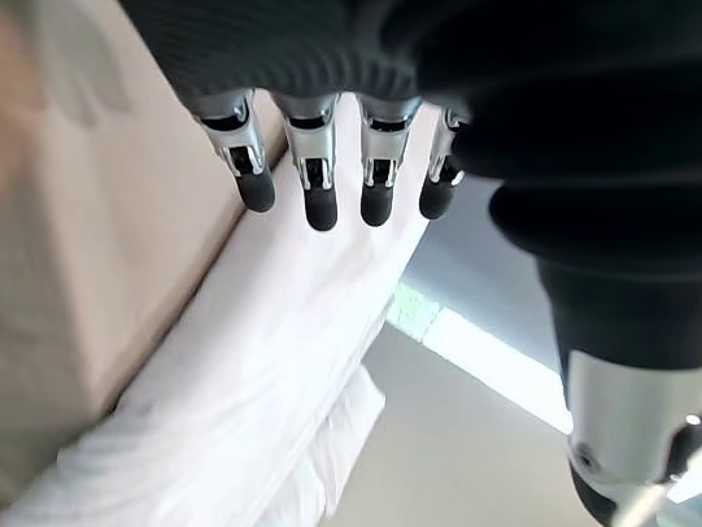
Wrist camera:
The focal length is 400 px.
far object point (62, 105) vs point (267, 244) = Point (267, 244).
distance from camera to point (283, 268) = 15.7 inches.
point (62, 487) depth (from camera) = 13.5 inches.
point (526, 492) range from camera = 44.4 inches.
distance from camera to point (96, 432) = 13.7 inches.
